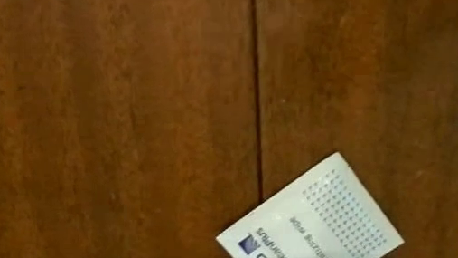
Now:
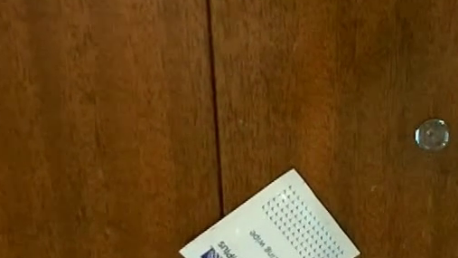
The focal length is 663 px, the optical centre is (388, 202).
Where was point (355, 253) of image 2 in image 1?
[399, 241]
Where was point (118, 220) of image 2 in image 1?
[154, 204]
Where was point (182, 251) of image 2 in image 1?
[218, 237]
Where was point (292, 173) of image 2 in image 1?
[335, 156]
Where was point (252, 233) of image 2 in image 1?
[292, 219]
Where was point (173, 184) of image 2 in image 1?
[212, 166]
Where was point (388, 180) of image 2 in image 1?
[437, 165]
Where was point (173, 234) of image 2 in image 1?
[210, 220]
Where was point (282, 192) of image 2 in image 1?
[324, 176]
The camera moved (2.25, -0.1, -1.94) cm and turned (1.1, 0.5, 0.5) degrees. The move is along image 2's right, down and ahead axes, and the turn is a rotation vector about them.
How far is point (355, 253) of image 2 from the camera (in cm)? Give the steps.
In image 1: (399, 241)
Lens distortion: small
With the camera's turn undone = (399, 241) rotated by (-1.1, -0.5, -0.5) degrees = (394, 254)
Parallax in x = 394 - 355 = 39 px
Pixels from centre = 394 - 388 = 6 px
Depth = (focal length · move right - pixels from centre · move ahead) / parallax = (663 · 2.25 - 6 · (-1.94)) / 39 = (1491.75 - (-11.64)) / 39 = 1503.39 / 39 = 38.5 cm
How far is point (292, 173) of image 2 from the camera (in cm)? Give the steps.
In image 1: (335, 156)
Lens distortion: small
With the camera's turn undone = (335, 156) rotated by (-1.1, -0.5, -0.5) degrees = (329, 169)
Parallax in x = 329 - 292 = 37 px
Pixels from centre = 329 - 388 = -59 px
Depth = (focal length · move right - pixels from centre · move ahead) / parallax = (663 · 2.25 - (-59) · (-1.94)) / 37 = (1491.75 - 114.46) / 37 = 1377.29 / 37 = 37.2 cm
